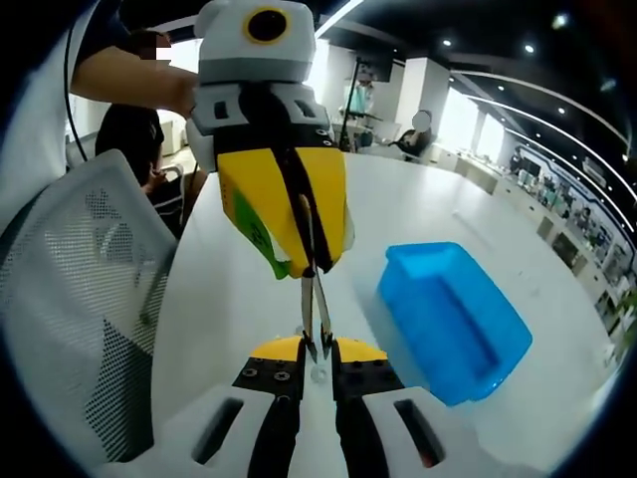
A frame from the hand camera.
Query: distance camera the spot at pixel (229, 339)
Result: 15.4 cm.
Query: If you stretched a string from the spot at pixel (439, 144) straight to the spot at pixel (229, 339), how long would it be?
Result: 386.1 cm.
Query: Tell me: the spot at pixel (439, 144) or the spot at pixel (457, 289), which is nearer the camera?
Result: The spot at pixel (457, 289).
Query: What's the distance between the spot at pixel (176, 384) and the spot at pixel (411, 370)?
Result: 19.7 cm.
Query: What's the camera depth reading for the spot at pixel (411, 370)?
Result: 14.9 cm.
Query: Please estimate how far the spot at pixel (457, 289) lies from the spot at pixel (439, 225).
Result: 19.7 cm.
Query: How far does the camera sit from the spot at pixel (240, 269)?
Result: 22.1 cm.
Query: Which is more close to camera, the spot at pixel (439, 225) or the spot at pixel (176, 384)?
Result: The spot at pixel (176, 384).
